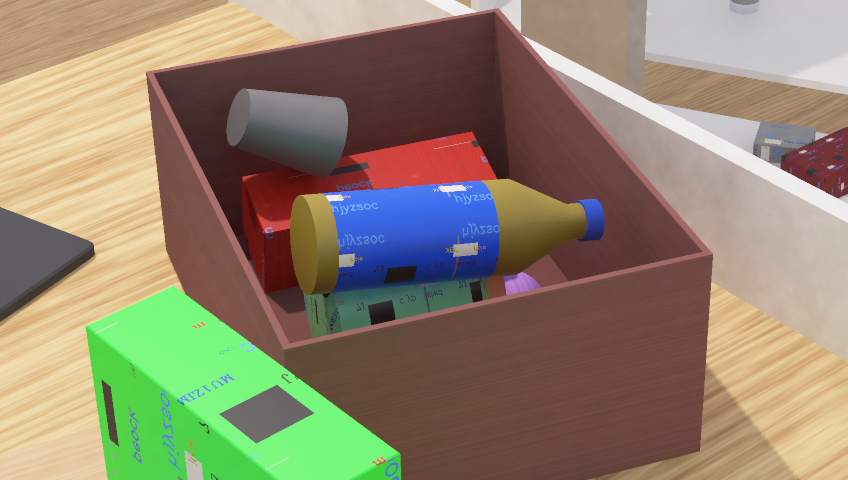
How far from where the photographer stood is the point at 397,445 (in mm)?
1317

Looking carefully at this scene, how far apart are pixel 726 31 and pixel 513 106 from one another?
3.913 ft

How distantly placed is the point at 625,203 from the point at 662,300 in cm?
13.3

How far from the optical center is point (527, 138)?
162.3 centimetres

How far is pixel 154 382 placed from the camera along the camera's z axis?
3.383ft

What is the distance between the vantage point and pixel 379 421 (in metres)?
1.301

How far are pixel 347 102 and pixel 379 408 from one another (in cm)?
40.8

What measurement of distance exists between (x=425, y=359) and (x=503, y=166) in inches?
17.31

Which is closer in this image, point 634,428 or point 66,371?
point 634,428

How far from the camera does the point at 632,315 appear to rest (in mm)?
1328

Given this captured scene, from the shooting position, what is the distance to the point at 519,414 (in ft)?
4.395

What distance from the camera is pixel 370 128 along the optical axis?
165.5 centimetres

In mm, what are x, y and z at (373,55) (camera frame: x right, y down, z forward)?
(-42, -152, 1619)

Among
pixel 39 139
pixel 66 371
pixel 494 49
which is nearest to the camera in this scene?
pixel 66 371

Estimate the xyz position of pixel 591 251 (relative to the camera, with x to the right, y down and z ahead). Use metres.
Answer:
(0.130, 0.009, 1.532)

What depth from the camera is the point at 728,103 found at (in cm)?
309.4
